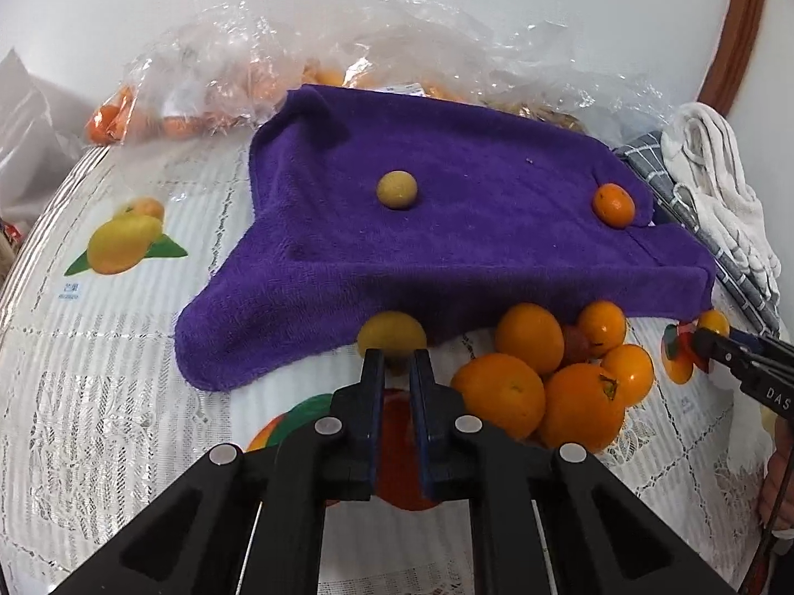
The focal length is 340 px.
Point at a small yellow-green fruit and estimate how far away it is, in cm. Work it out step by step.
Pixel: (396, 189)
Edges: (376, 190), (418, 190)
Size in the image = 418 - 376 = 42 px
Actual size ~ 2.5 cm
Depth = focal length * actual size / size in the image = 340 * 2.5 / 42 = 20.2 cm
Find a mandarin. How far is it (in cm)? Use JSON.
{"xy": [613, 205], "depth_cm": 24.2}
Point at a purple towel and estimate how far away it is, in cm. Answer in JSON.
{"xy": [456, 199], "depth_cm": 22.9}
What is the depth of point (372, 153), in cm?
25.3
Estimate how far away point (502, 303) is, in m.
0.151
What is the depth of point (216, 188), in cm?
20.3
